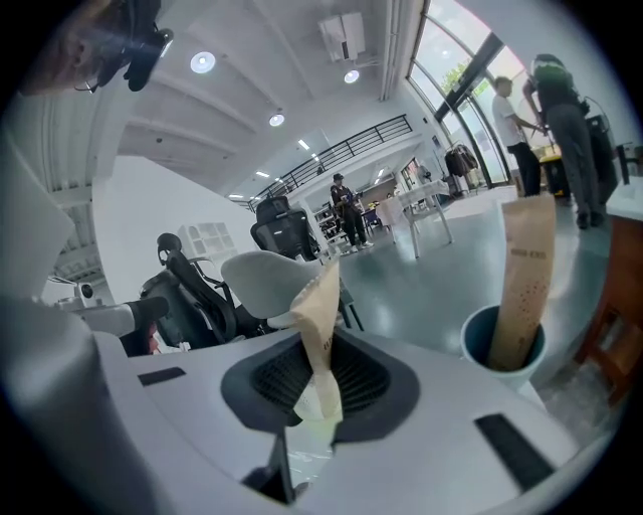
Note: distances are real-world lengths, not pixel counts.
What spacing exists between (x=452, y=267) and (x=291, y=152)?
7596 mm

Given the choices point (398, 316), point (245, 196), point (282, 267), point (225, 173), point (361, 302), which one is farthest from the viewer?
point (245, 196)

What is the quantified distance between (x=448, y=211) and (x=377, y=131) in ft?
13.72

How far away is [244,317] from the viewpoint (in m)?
1.06

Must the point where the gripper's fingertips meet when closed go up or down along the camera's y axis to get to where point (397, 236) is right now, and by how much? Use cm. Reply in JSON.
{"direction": "up", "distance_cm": 41.7}

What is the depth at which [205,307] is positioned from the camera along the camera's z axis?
814 mm

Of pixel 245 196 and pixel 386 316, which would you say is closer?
pixel 386 316

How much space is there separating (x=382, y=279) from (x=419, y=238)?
3.920ft

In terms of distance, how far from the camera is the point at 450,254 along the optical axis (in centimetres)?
127.2

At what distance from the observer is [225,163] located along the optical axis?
5805mm

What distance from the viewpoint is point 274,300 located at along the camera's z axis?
543mm

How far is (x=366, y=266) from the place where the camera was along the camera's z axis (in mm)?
2238

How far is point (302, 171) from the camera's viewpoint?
19.677 ft

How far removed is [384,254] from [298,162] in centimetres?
663.3

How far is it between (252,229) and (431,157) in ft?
20.23

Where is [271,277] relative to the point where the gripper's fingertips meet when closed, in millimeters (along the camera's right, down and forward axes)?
(-170, 26, 398)

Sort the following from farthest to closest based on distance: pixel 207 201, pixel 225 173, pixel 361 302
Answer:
pixel 225 173 > pixel 207 201 > pixel 361 302

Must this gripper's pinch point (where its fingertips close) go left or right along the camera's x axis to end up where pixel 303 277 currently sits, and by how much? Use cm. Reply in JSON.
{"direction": "left", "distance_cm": 6.4}

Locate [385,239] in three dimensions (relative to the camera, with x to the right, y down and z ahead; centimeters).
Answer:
(139.3, -32.3, 324.2)

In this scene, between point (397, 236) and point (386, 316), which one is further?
point (397, 236)

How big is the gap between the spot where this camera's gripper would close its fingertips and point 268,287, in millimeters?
458

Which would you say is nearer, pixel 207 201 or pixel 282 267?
pixel 282 267

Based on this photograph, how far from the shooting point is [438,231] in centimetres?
202.4

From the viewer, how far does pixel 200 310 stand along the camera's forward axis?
0.80m

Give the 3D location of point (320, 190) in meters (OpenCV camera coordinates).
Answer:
(-0.089, -2.677, 6.079)

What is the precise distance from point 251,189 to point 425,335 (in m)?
9.16

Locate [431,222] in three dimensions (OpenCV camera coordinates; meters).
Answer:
(2.211, -0.643, 2.676)
